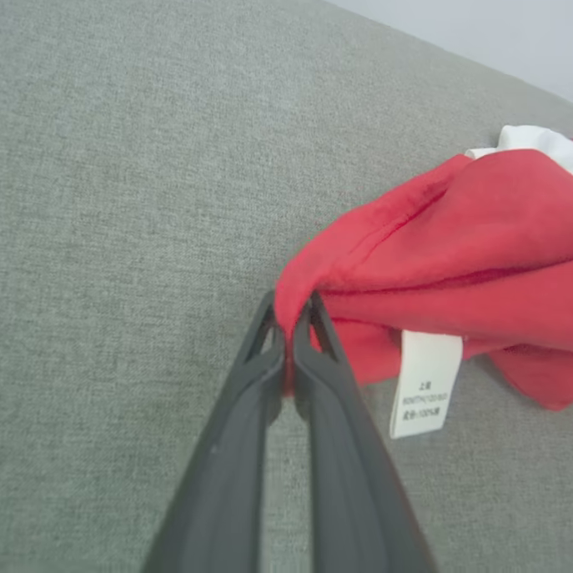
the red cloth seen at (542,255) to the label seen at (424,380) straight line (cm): 7.4
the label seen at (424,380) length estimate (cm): 3.4
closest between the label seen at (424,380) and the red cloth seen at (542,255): label
